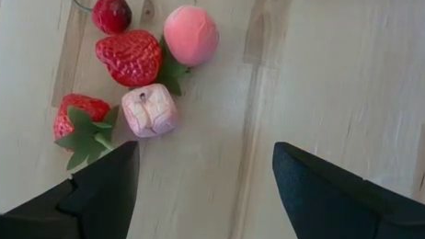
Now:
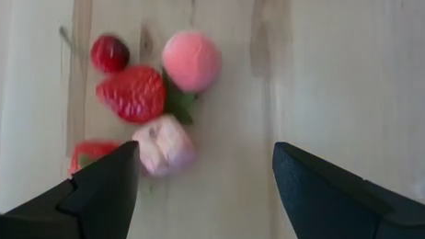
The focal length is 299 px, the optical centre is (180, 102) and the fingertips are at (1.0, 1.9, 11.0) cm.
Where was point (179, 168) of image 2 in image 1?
[161, 133]
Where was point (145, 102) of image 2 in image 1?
[142, 67]
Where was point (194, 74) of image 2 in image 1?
[193, 49]
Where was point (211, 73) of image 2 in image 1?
[207, 51]
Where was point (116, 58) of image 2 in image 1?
[118, 19]
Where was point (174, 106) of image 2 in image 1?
[166, 75]
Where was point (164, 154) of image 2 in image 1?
[150, 119]
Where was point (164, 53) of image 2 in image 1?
[166, 23]
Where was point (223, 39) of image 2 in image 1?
[223, 21]
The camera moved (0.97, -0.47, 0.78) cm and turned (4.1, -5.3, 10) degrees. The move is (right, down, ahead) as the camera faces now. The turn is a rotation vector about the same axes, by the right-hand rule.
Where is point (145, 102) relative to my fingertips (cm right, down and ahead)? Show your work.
In image 1: (142, 67)
Lens distortion: small
With the camera's turn undone = (142, 67) rotated by (-4.1, 5.3, -10) degrees = (166, 93)
Shift in x = 166 - 145 = 21 px
Pixels from centre = 166 - 180 = -14 px
Depth = (focal length · move right - pixels from centre · move ahead) / shift = (299 · 0.97 - (-14) · 0.78) / 21 = (290.03 - (-10.92)) / 21 = 300.95 / 21 = 14.3 cm
Right of the camera = (x - centre x) · depth / focal length = (145 - 180) · 14.3 / 299 = -1.7 cm
Down from the camera = (y - centre y) · depth / focal length = (102 - 102) · 14.3 / 299 = 0.0 cm
Offset = (right, down, depth) - fingertips = (-1.7, 0.0, 14.3) - (1.0, 1.9, 11.0) = (-2.7, -1.9, 3.3) cm
Between the fingers? no
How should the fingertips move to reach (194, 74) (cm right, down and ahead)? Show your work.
In image 1: (193, 49)
Lens distortion: small
With the camera's turn undone = (193, 49) rotated by (-4.1, 5.3, -10) degrees = (213, 67)
Shift in x = 213 - 194 = 19 px
Pixels from centre = 213 - 180 = 33 px
Depth = (focal length · move right - pixels from centre · move ahead) / shift = (299 · 0.97 - 33 · 0.78) / 19 = (290.03 - 25.74) / 19 = 264.29 / 19 = 13.9 cm
Right of the camera = (x - centre x) · depth / focal length = (194 - 180) · 13.9 / 299 = 0.7 cm
Down from the camera = (y - centre y) · depth / focal length = (74 - 102) · 13.9 / 299 = -1.3 cm
Offset = (right, down, depth) - fingertips = (0.7, -1.3, 13.9) - (1.0, 1.9, 11.0) = (-0.3, -3.2, 2.9) cm
Between the fingers? no
